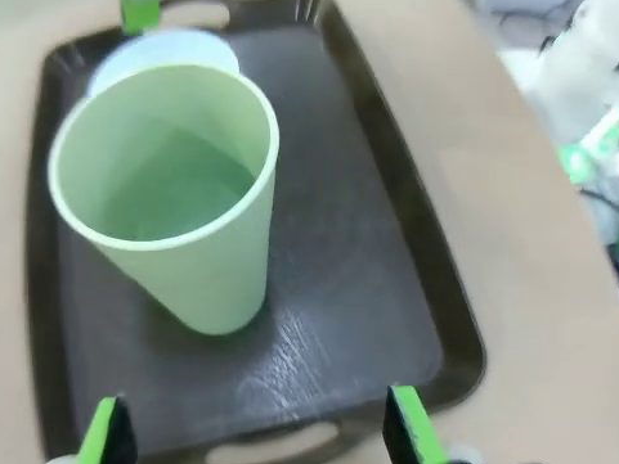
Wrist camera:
Which lies at the greater depth: point 466,361 or point 32,43?
A. point 32,43
B. point 466,361
A

Which lies at the greater depth: point 461,19 or point 193,338?
A. point 461,19
B. point 193,338
A

Find the distance between point 193,338 and point 32,43.
A. 10.5 inches
B. 7.2 inches
C. 15.4 inches
C

I want to know how far point 404,184 is from the camera.
A. 9.0 inches
B. 13.2 inches
B

Give me the range from the camera to point 390,256.
A. 2.6 inches
B. 12.9 inches
C. 7.6 inches
D. 4.5 inches
B

What's the distance to point 90,312 from the camera position?
A. 11.7 inches
B. 25.0 inches
C. 53.3 inches
A

